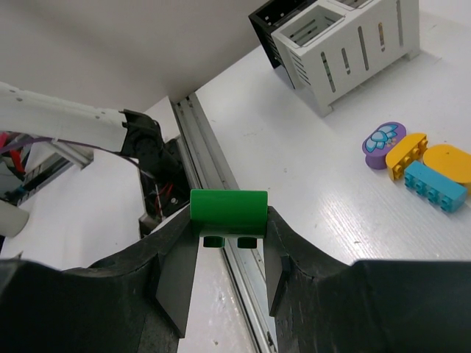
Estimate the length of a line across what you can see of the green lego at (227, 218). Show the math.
Real span ≈ 2.2 cm
Edges: (227, 238), (229, 191)
Span in the image = √((229 - 227)² + (238 - 191)²) = 47 px
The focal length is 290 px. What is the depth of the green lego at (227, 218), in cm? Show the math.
Distance = focal length × real span / span in the image = 290 × 2.2 / 47 = 13.6 cm
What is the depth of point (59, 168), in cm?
89.2
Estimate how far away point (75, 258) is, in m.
0.60
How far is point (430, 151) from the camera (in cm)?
34.7
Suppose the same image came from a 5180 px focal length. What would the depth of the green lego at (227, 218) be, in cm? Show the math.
Distance = focal length × real span / span in the image = 5180 × 2.2 / 47 = 242.5 cm
